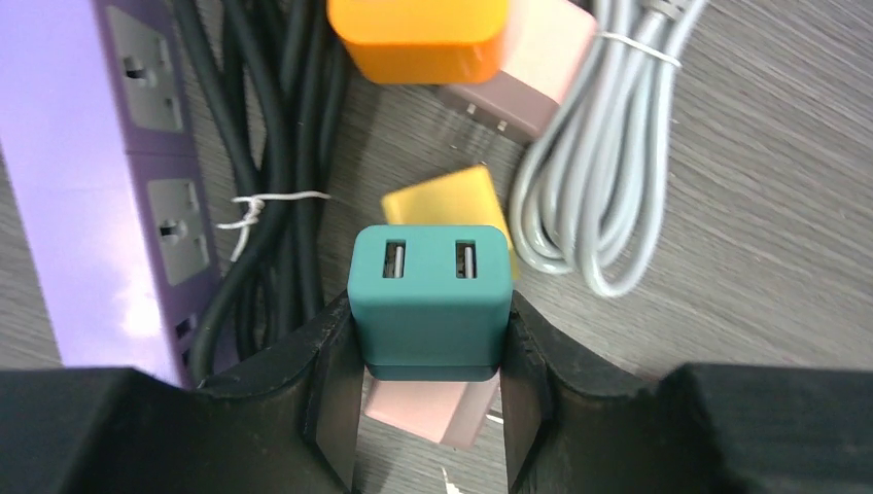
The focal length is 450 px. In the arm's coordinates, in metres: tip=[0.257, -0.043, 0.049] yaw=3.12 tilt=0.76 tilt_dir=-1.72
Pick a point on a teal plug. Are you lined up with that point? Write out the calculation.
Teal plug: pixel (431, 273)
Where the gripper would land if it went straight down: (428, 303)
Offset right in the image ≈ -0.003 m
Offset up in the image ≈ 0.017 m
Image right, in the arm's axes = (cos(yaw), sin(yaw)) = (cos(3.12), sin(3.12)) = (-1.000, 0.022)
Image up, in the arm's axes = (-sin(yaw), cos(yaw)) = (-0.022, -1.000)
Move = offset right × image right + offset up × image up = -0.003 × (-1.000, 0.022) + 0.017 × (-0.022, -1.000) = (0.003, -0.017) m
Target = tip + move = (0.257, -0.043) + (0.003, -0.017) = (0.260, -0.060) m
Distance to move = √(0.003² + (-0.017)²) = 0.017 m
Lined up (within 0.02 m)? 0.017 < 0.02, so yes
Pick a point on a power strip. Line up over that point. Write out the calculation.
Power strip: pixel (95, 120)
Where the gripper would land if it went straight down: (428, 303)
Offset right in the image ≈ -0.091 m
Offset up in the image ≈ 0.056 m
Image right, in the arm's axes = (cos(yaw), sin(yaw)) = (cos(3.12), sin(3.12)) = (-1.000, 0.022)
Image up, in the arm's axes = (-sin(yaw), cos(yaw)) = (-0.022, -1.000)
Move = offset right × image right + offset up × image up = -0.091 × (-1.000, 0.022) + 0.056 × (-0.022, -1.000) = (0.090, -0.058) m
Target = tip + move = (0.257, -0.043) + (0.090, -0.058) = (0.347, -0.101) m
Distance to move = √(0.090² + (-0.058)²) = 0.107 m
Lined up already (within 0.02 m)? 0.107 ≥ 0.02, so no
